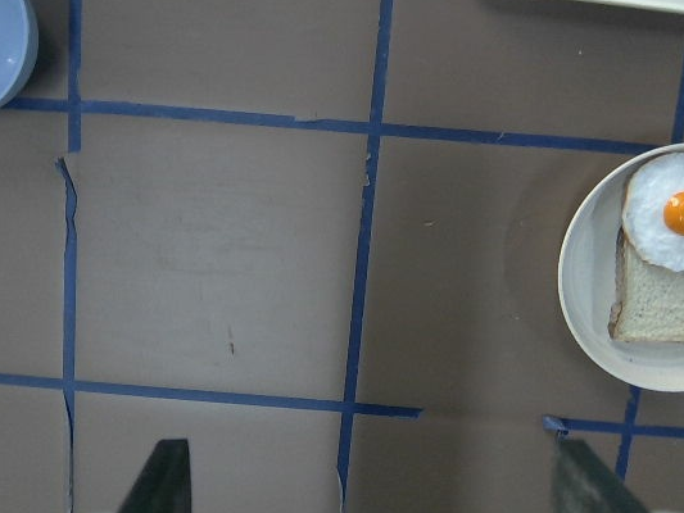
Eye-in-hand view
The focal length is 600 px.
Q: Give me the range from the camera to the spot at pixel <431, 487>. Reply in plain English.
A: Maybe 52.6 cm.
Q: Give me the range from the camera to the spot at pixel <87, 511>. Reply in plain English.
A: Maybe 52.4 cm.
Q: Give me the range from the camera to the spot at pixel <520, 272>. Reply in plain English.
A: Maybe 49.4 cm.
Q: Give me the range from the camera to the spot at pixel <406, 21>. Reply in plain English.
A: Maybe 45.6 cm.
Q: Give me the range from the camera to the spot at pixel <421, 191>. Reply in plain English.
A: Maybe 48.0 cm.
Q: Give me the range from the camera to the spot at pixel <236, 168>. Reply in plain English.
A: Maybe 47.3 cm.
